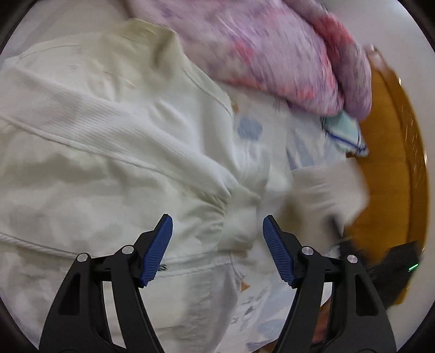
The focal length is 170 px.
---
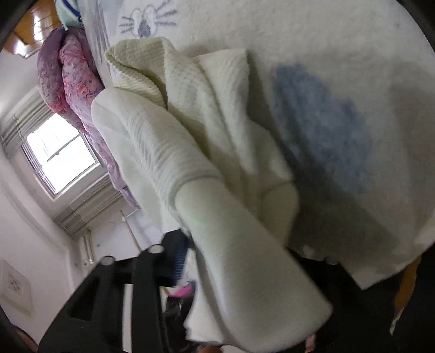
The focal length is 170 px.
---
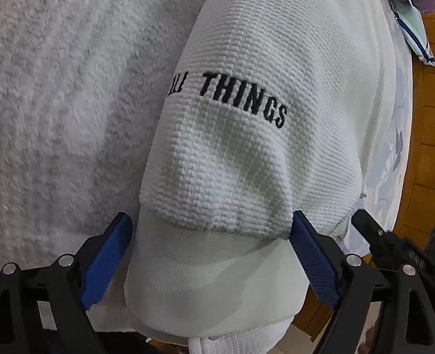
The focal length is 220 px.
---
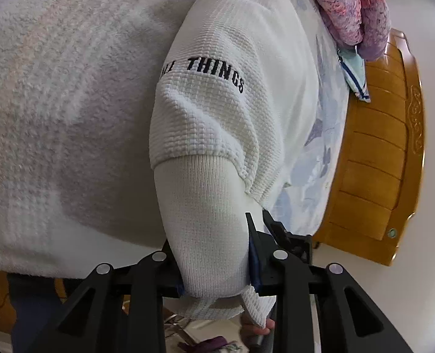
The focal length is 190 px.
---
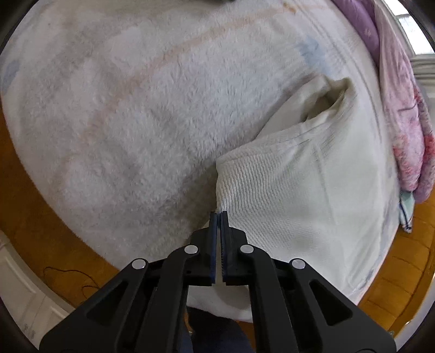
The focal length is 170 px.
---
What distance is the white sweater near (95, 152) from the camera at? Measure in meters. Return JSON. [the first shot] {"value_m": 0.156}
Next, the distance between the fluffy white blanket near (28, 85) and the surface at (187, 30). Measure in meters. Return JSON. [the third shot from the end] {"value_m": 0.088}
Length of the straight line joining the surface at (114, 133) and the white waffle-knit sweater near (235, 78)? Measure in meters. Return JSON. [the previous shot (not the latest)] {"value_m": 0.106}
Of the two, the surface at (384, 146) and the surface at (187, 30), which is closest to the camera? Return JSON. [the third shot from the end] {"value": "surface at (187, 30)"}
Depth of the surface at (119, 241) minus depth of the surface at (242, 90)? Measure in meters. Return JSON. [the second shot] {"value_m": 2.716}
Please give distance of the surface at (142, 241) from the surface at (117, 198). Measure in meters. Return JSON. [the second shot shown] {"value_m": 1.228}
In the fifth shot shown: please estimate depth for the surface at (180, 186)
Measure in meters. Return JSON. {"value_m": 0.141}
